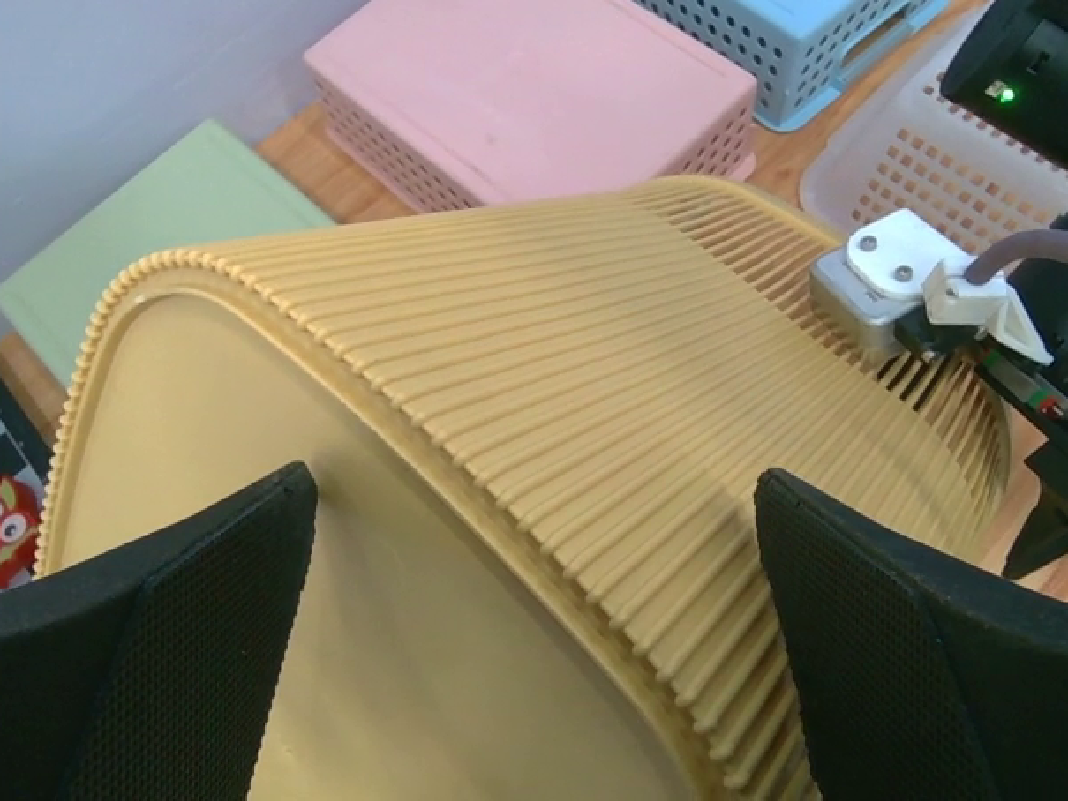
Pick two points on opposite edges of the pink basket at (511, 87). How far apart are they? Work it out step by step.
Actual size ≈ 28.2 cm
Edges: (322, 94), (715, 53)
Apparent size = sqrt((715 - 322)^2 + (94 - 53)^2) = 395 px
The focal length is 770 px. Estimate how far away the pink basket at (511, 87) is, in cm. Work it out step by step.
Distance from the camera = focal length * actual size / apparent size = 770 * 28.2 / 395 = 55.0 cm
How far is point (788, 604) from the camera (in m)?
0.128
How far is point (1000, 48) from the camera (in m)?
0.260
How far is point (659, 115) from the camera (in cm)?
49.7
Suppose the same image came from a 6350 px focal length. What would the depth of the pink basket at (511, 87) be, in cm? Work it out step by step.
Distance from the camera = focal length * actual size / apparent size = 6350 * 28.2 / 395 = 453.3 cm
